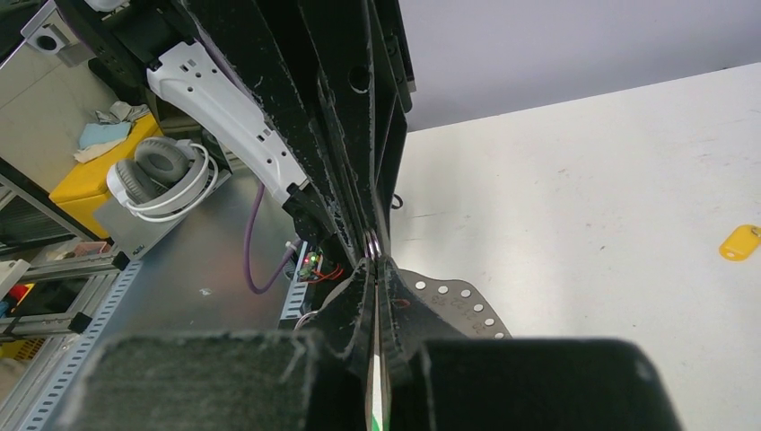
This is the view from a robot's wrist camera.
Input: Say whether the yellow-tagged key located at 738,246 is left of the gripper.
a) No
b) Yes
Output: a
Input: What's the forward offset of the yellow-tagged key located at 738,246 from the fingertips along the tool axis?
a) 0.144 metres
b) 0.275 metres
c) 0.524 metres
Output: a
